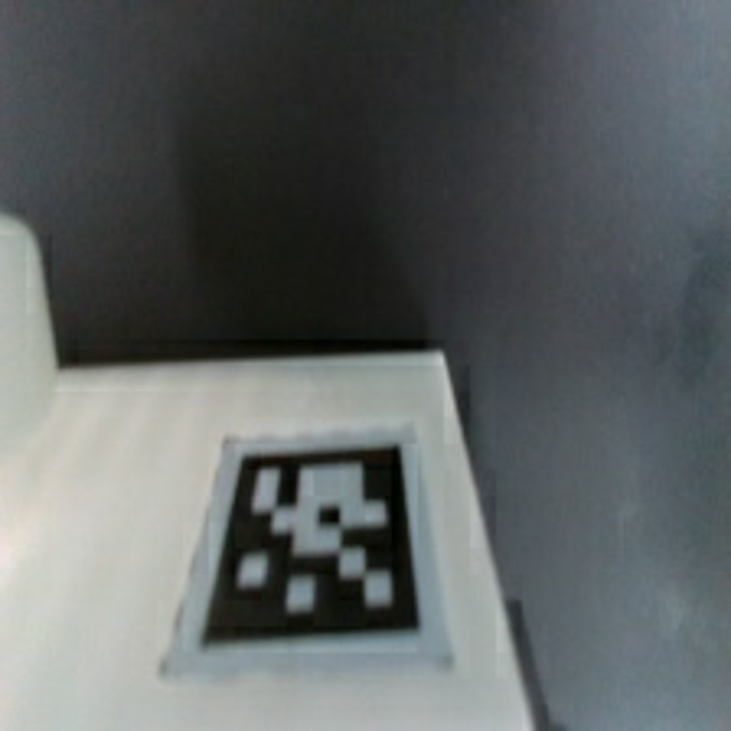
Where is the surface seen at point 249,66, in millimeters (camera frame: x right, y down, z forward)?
(-16, -22, 70)

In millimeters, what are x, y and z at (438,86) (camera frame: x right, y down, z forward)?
(9, -21, 70)

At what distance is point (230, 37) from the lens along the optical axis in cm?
6.9

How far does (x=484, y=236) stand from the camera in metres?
0.075

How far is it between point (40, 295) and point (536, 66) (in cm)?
7.3

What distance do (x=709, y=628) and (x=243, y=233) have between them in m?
0.088

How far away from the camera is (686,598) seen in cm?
8.9

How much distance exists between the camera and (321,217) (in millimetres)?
74

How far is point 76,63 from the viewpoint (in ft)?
0.229

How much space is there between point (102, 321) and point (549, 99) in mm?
67

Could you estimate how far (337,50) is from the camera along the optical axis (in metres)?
0.069

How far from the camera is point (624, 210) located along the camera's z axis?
0.074m

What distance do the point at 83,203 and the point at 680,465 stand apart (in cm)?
9.4

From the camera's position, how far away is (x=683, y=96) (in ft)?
0.231

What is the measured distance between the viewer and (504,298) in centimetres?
7.7

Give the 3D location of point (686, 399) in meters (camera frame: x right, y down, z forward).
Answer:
(0.049, 0.004, 0.081)

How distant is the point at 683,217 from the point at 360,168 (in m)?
0.047
